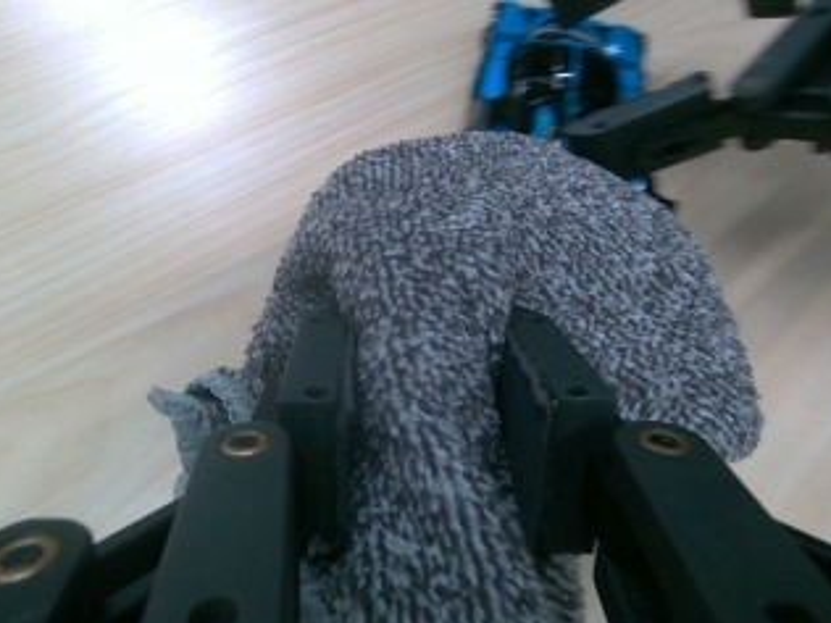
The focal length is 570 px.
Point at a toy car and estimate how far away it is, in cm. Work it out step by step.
Position in the image: (558, 64)
Edges: (483, 63), (642, 82)
Size in the image = sqrt((642 - 483)**2 + (82 - 63)**2) = 160 px
Physical size ~ 6.1 cm
Depth = focal length * physical size / size in the image = 570 * 6.1 / 160 = 21.7 cm
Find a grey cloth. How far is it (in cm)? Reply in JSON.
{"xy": [508, 251], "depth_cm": 9.4}
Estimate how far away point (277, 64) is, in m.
0.248
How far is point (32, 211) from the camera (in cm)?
19.5
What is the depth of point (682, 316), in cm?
9.6
